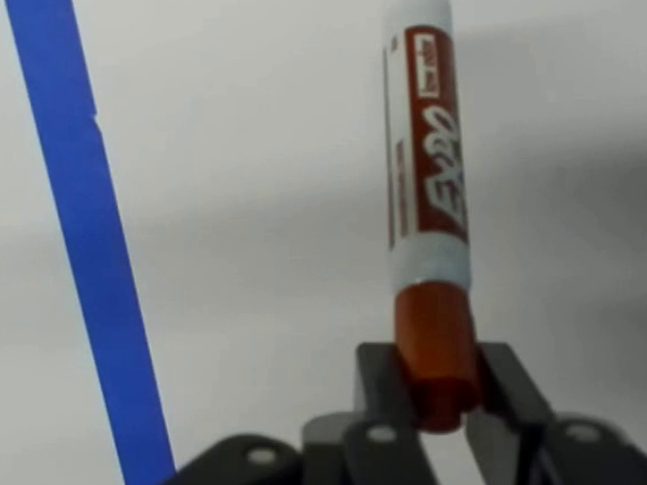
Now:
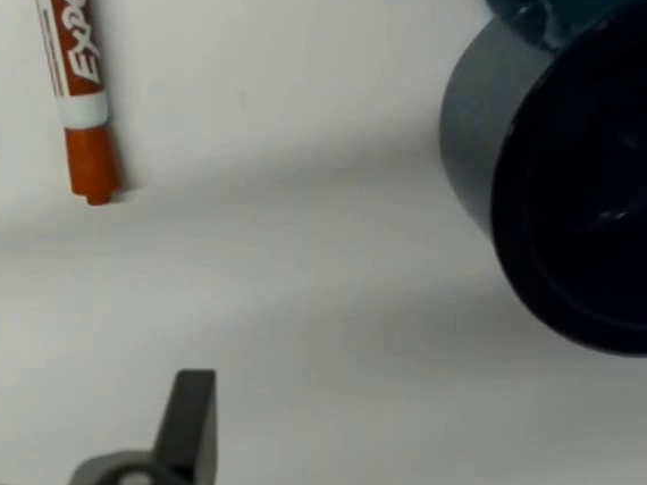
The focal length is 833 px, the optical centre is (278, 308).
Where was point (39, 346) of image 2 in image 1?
[306, 385]
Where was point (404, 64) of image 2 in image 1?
out of view
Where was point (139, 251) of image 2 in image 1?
hidden
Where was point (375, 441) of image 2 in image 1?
out of view
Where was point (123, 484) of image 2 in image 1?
on the gripper
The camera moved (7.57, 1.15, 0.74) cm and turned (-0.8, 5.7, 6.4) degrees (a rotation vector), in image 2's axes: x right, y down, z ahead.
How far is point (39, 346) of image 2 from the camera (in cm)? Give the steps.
Same point in image 1: (306, 385)
Lens distortion: small
Without the rotation = (306, 385) rotated by (0.8, -5.7, -6.4) degrees = (231, 374)
Parallax in x = 231 − 39 = 192 px
Pixels from centre = 231 − 278 = -47 px
Depth = (focal length × move right − pixels from centre × move ahead) ÷ parallax = (833 × 7.57 − (-47) × 0.74) ÷ 192 = (6305.81 − (-34.78)) ÷ 192 = 6340.59 ÷ 192 = 33.0 cm
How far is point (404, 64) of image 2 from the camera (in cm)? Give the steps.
Same point in image 1: out of view, so can't triangulate
Estimated depth ≈ 29.1 cm
